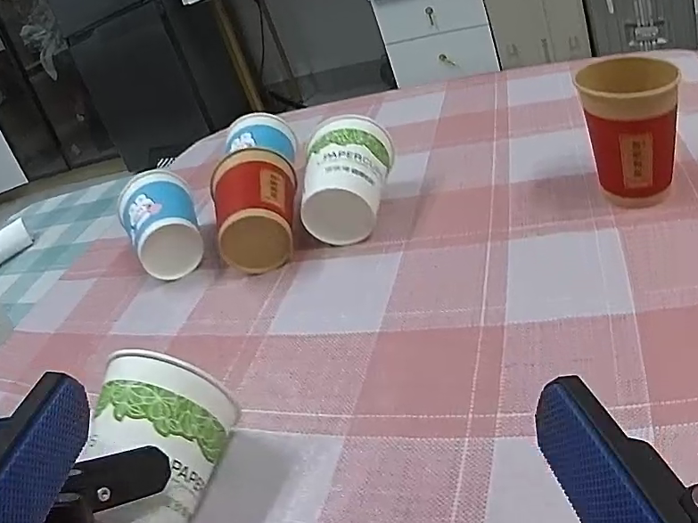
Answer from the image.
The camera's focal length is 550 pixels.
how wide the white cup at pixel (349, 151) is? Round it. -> 0.06 m
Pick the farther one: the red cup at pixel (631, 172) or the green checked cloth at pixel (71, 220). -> the green checked cloth
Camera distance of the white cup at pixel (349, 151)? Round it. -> 0.41 m
